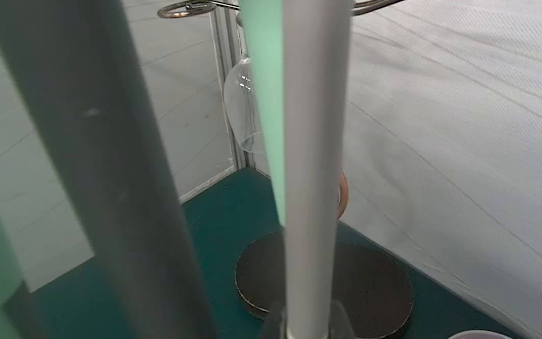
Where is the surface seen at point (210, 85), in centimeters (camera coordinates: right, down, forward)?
(-10.2, -13.9, 60.2)

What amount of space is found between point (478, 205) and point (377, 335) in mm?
177

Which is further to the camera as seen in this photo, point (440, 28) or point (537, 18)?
point (440, 28)

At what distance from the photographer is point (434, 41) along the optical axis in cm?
34.0

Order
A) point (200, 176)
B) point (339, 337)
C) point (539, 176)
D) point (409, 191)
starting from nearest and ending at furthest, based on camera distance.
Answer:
point (339, 337) < point (539, 176) < point (409, 191) < point (200, 176)

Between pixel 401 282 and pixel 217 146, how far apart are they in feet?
1.26

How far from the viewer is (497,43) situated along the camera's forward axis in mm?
299

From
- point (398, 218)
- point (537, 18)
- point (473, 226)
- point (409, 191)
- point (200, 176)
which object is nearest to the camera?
point (537, 18)

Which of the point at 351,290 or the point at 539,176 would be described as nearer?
the point at 539,176

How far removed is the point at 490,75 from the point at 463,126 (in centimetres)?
6.0

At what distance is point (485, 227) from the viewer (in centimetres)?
39.3

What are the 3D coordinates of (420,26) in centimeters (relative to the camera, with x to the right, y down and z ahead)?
(16.0, -14.2, 34.2)

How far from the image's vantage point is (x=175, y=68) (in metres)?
0.55

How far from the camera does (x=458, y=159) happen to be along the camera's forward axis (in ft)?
1.25

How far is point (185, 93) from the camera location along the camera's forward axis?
0.58 m

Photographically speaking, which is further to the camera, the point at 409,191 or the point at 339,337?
the point at 409,191

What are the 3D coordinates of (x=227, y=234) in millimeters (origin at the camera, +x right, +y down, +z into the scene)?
(-63, 90, 558)

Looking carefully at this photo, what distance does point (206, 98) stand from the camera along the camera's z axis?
0.60 meters

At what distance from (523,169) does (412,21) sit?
0.18 metres

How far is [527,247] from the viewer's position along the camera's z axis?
0.37 metres

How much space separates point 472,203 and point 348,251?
6.63 inches

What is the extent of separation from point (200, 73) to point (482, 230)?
465 mm

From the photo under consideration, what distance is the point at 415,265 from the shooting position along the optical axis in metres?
0.49
